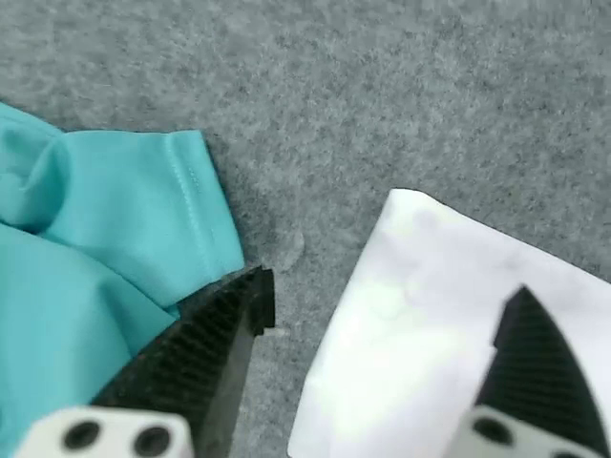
Input: Compared with the spot at pixel (186,15), is the spot at pixel (609,172) farther from the camera?
[A] Yes
[B] No
Output: A
Input: Give me the direct distance from the spot at pixel (40,73) to the spot at pixel (72,213).
[A] 3.3 centimeters
[B] 4.9 centimeters
[C] 7.1 centimeters
Output: C
Input: What depth would a depth sensor at the camera report for the spot at pixel (72,213)?
[A] 16.7 centimeters
[B] 7.9 centimeters
Output: A
Input: At what distance from the camera does the spot at pixel (31,19) appear?
[A] 26.3 centimeters
[B] 18.7 centimeters
[C] 13.3 centimeters
[D] 37.0 centimeters
Output: B
